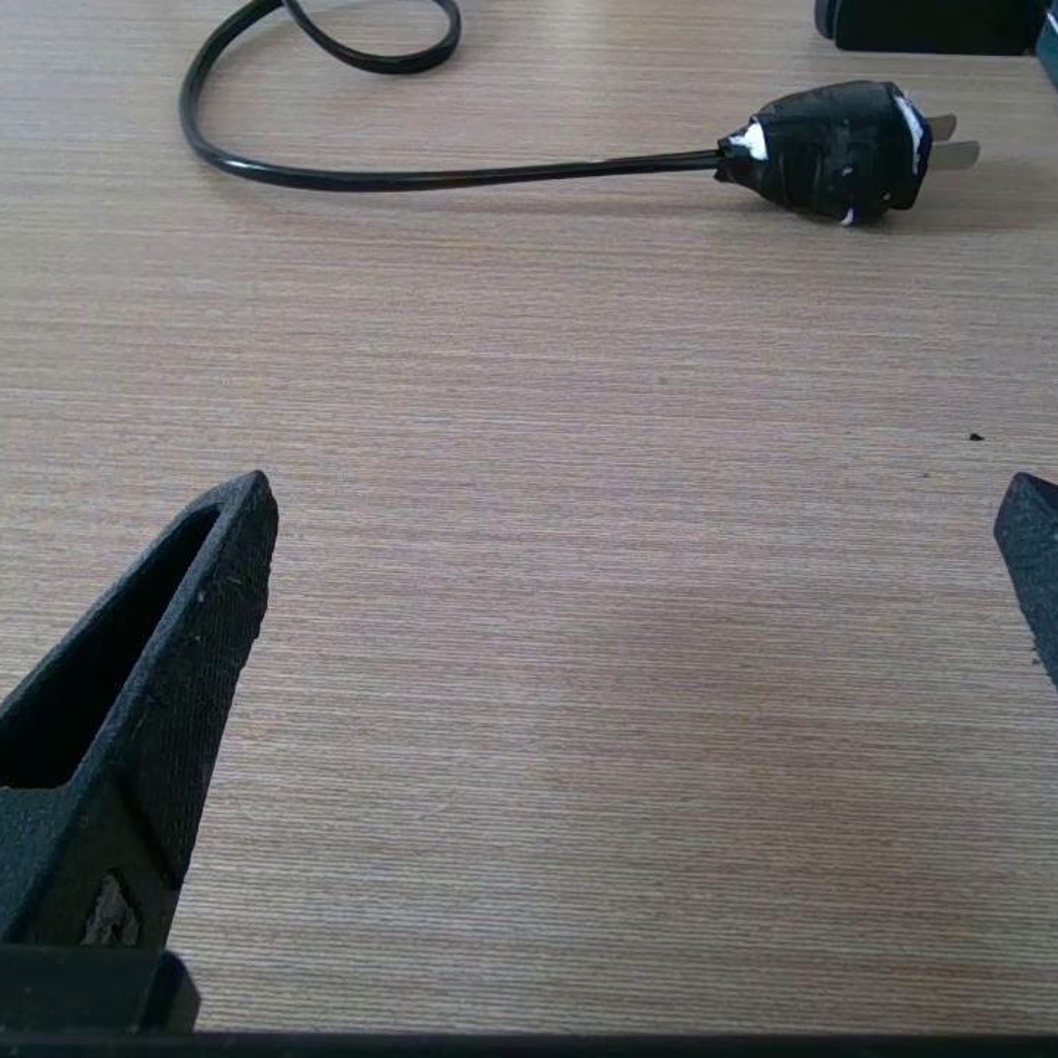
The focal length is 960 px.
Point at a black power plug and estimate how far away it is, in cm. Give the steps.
Position in the image: (830, 152)
Opposite edges: (829, 85), (861, 222)
Size in the image = √((861 - 829)² + (222 - 85)²) = 141 px
Real size ≈ 3.2 cm
Distance from the camera = focal length · real size / size in the image = 960 · 3.2 / 141 = 21.8 cm
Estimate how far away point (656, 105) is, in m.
0.26
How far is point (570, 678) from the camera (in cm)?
14.3
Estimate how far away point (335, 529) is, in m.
0.16
